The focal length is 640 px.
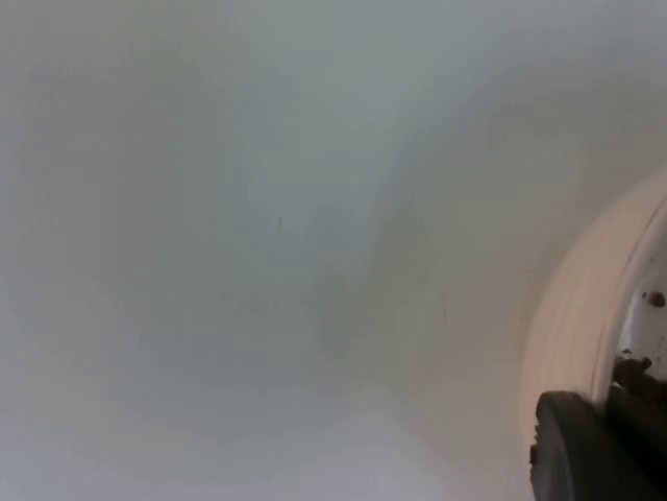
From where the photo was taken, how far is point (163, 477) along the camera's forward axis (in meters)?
0.177

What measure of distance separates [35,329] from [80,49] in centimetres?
7.6

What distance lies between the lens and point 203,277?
0.179 meters

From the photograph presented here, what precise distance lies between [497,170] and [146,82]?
10.5 centimetres

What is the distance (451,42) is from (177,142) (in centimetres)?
8.6

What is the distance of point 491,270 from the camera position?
0.634 feet

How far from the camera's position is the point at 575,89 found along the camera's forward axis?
199 mm

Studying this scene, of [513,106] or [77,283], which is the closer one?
[77,283]

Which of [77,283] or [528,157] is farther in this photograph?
[528,157]

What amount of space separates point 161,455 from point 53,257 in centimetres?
6.1

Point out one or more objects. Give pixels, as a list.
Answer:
- bowl [584,313]

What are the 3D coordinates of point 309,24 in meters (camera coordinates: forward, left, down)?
(0.186, 0.008, -0.069)

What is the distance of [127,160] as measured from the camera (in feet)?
0.579

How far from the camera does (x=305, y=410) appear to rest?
18.3 cm

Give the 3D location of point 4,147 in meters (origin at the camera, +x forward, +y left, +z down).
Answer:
(0.171, 0.088, -0.030)

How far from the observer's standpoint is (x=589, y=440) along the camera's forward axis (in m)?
0.097

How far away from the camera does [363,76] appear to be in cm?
18.8
